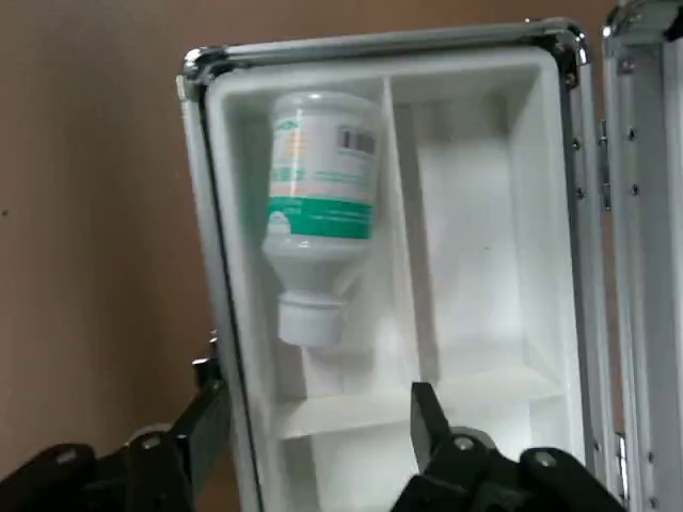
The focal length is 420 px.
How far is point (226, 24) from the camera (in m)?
0.263
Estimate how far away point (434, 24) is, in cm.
27.3
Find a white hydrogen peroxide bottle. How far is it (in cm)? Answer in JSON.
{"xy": [326, 132], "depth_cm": 15.6}
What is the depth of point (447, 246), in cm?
20.2
